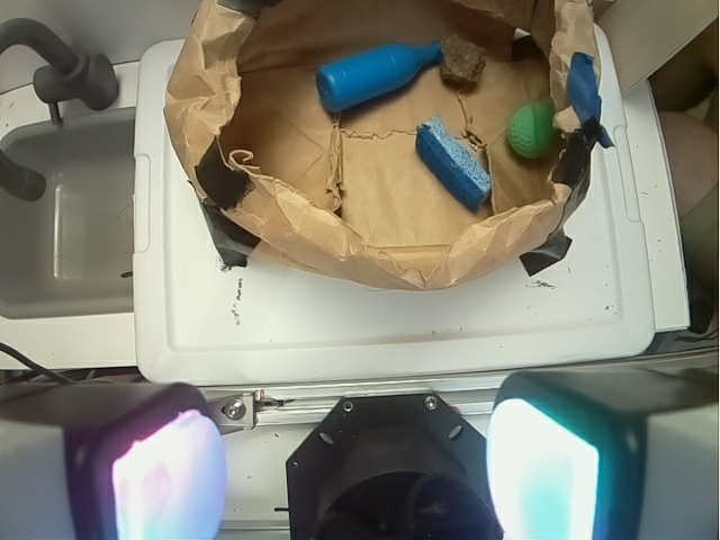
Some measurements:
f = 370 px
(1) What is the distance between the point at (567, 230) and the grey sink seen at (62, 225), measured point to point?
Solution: 486 mm
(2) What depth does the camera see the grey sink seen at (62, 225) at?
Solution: 377 mm
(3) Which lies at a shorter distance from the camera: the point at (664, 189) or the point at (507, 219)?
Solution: the point at (507, 219)
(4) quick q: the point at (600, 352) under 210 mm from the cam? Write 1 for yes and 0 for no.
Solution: 0
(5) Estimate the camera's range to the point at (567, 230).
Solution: 288 mm
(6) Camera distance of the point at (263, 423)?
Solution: 281 mm
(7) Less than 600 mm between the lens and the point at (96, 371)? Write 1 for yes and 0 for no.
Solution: 1
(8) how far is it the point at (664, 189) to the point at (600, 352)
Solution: 154 mm
